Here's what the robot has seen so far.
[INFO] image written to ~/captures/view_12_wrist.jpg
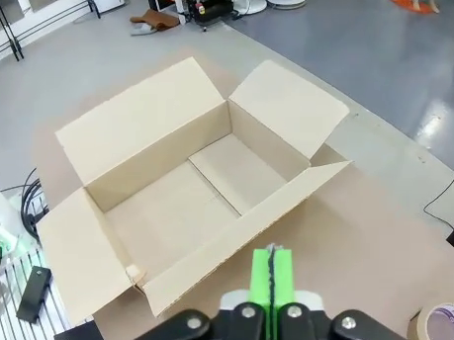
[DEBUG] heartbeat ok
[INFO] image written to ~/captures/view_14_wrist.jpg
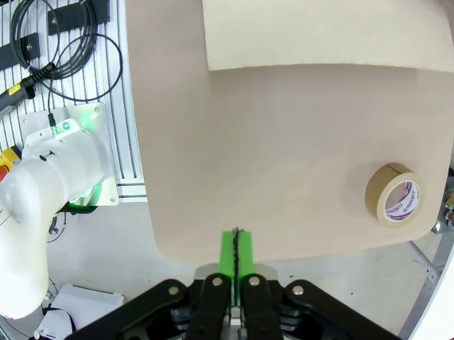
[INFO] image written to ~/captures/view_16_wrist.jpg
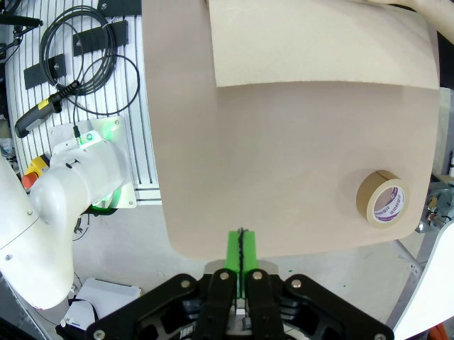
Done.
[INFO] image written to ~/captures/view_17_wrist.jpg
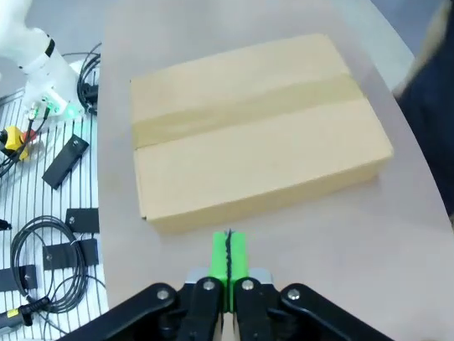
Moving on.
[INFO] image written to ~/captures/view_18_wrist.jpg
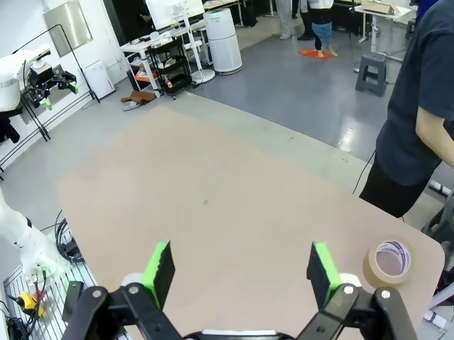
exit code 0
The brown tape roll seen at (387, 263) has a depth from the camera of 44 cm.
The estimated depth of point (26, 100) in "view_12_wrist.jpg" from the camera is 266 cm.
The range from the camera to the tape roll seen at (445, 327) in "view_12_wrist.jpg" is 46 cm.
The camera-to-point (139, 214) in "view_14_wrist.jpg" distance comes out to 151 cm.
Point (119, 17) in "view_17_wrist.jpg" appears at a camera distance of 72 cm.
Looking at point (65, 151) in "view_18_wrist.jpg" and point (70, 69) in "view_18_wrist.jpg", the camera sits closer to point (65, 151) in "view_18_wrist.jpg".
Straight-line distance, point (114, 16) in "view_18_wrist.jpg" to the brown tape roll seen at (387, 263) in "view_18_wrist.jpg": 418 cm.
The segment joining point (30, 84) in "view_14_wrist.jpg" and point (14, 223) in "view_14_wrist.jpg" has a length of 35 cm.
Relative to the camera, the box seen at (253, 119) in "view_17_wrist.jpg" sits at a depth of 41 cm.
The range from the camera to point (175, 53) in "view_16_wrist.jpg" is 38 cm.
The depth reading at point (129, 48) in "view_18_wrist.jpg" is 278 cm.
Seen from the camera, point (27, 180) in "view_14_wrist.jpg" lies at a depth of 36 cm.
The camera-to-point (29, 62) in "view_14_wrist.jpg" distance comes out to 50 cm.
